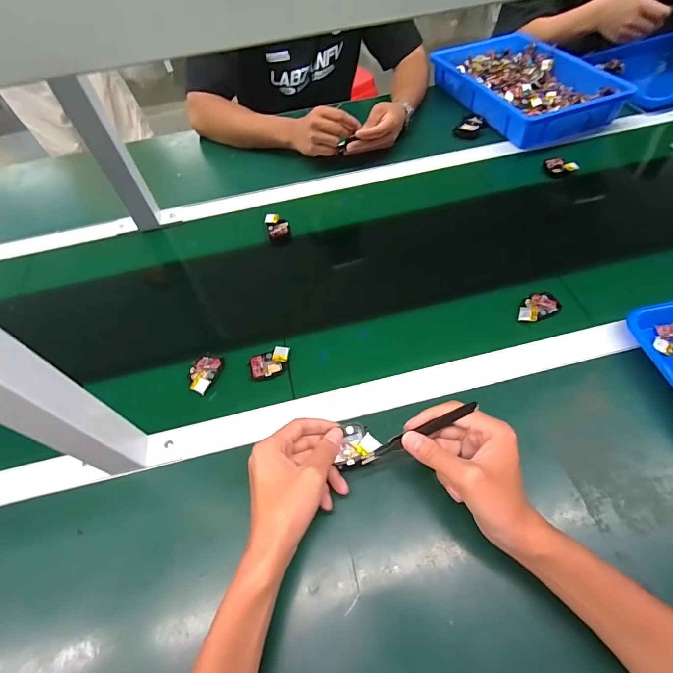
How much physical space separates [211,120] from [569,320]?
0.751 metres

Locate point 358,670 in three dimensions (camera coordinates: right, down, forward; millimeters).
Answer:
(19, 285, 323)

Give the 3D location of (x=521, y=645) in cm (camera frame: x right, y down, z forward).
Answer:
(15.9, 26.5, 32.5)

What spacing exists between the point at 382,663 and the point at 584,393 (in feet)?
1.139

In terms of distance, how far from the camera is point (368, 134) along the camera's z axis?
0.695 meters

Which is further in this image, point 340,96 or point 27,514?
point 340,96

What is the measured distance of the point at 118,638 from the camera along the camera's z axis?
1.169ft

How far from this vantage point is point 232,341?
1022 millimetres

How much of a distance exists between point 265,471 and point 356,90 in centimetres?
182.0

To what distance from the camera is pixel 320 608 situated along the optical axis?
1.137 feet

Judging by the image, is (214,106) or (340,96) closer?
(214,106)

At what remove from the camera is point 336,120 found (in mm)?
675

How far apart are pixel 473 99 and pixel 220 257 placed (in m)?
0.669

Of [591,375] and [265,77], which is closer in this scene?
[591,375]

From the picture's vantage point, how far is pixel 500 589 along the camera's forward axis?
34.7 centimetres

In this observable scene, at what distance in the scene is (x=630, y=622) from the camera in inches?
11.37

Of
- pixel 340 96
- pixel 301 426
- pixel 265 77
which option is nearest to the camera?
pixel 301 426

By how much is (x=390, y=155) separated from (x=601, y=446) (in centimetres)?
63.4

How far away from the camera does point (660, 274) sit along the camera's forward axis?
1.777 feet

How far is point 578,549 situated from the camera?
302mm

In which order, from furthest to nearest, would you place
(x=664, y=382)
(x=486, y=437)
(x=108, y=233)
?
(x=108, y=233) → (x=664, y=382) → (x=486, y=437)

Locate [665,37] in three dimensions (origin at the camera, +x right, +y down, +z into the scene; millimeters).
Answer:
(781, -709, 899)

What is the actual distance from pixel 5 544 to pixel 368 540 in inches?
14.42
